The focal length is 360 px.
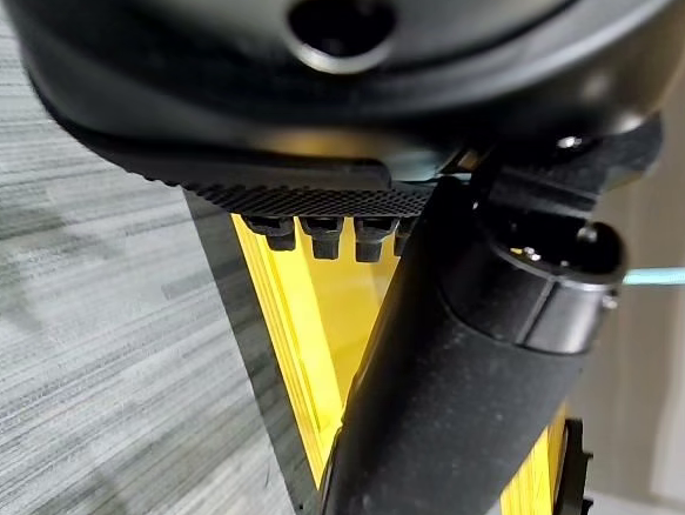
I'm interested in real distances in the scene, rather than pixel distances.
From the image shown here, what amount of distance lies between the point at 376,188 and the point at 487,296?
0.098 feet

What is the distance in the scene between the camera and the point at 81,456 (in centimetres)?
53.2

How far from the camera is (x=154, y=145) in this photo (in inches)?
2.43

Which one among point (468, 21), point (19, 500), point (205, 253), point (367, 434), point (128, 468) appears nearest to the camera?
point (468, 21)

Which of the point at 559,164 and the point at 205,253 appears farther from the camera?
the point at 205,253

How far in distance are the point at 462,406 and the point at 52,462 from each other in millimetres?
671

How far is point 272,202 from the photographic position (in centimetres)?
9.1

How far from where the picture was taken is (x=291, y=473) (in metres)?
0.890

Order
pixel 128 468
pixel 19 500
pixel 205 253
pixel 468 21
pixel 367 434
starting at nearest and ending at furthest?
pixel 468 21 → pixel 367 434 → pixel 19 500 → pixel 128 468 → pixel 205 253

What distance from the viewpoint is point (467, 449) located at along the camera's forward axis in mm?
70

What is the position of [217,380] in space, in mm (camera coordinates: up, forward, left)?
(-254, 728, 257)

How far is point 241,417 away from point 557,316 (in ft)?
2.736

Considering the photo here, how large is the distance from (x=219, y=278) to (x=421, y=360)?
72.7 cm

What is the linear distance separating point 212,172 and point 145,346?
65.7cm

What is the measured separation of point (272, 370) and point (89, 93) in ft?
2.818

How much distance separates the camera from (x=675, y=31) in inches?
1.71

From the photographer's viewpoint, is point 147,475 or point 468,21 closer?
point 468,21

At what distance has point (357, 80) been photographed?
51 mm

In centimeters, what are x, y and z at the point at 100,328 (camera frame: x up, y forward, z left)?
(-11.2, 56.6, 37.8)

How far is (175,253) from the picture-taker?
0.671 metres

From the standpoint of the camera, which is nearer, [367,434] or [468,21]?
[468,21]

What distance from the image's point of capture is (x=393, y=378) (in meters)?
0.073

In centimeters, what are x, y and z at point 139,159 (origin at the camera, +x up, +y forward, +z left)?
(1.7, 6.4, 3.5)
